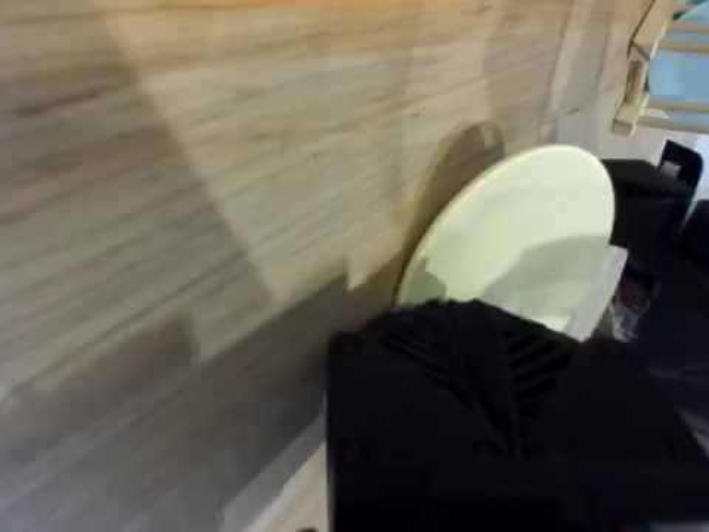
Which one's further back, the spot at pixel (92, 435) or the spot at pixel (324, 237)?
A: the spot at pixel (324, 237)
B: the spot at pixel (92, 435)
A

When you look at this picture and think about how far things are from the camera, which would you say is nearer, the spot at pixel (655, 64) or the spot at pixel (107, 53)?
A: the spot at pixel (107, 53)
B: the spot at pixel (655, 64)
A

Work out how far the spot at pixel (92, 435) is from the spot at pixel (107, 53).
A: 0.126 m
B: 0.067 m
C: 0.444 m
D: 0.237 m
B

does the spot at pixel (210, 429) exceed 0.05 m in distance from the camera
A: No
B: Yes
B

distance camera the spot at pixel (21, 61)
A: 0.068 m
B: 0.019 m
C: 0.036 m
A

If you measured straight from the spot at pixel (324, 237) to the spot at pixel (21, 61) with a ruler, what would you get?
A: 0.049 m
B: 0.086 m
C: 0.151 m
B

